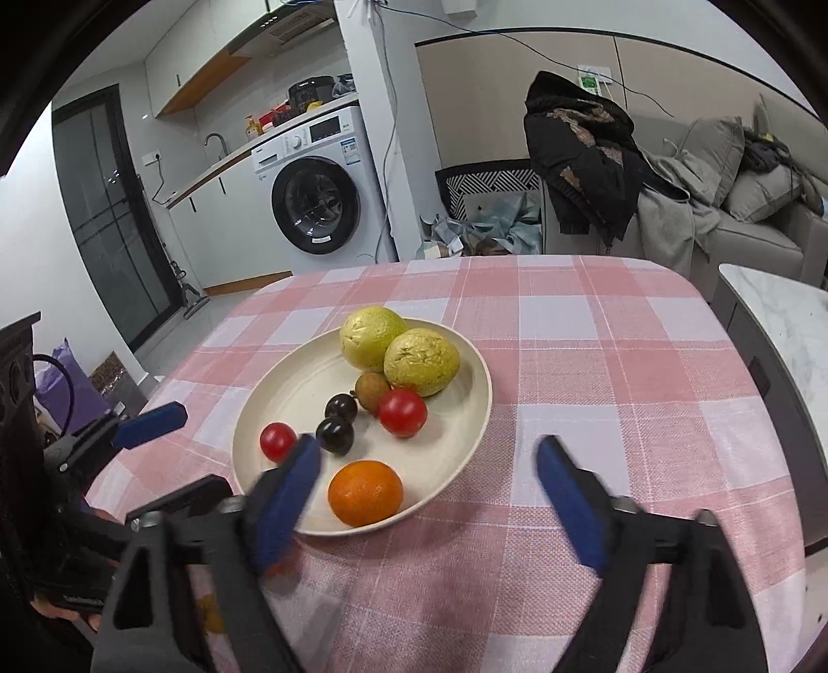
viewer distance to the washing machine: 138 cm
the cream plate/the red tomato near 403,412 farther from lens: the cream plate
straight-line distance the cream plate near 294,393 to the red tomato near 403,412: 12 cm
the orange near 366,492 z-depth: 15 cm
